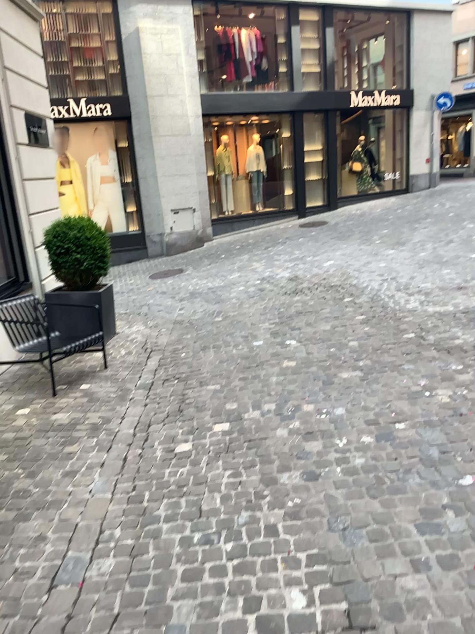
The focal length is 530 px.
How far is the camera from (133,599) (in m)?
2.06

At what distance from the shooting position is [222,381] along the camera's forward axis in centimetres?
430

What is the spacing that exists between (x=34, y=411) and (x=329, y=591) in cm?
283

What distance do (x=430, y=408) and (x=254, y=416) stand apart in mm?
1127

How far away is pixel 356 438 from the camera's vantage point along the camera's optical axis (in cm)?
307

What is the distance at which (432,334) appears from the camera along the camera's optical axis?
469 cm

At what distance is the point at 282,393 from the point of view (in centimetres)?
388

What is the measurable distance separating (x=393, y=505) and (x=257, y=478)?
28.4 inches

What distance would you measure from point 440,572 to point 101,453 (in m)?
2.10

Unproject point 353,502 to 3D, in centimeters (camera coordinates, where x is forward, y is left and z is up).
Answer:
(247, -55, -90)

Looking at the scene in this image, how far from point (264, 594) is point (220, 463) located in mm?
1055

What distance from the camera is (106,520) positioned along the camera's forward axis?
2.62 m

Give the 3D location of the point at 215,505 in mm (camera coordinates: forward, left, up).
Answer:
(2605, 105, -964)

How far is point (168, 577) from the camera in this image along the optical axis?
2.15 meters

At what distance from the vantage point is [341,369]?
422 cm

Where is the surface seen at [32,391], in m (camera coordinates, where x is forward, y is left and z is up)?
(4.47, 1.73, -0.69)

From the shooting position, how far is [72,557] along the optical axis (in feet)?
7.75

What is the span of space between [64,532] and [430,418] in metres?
2.14
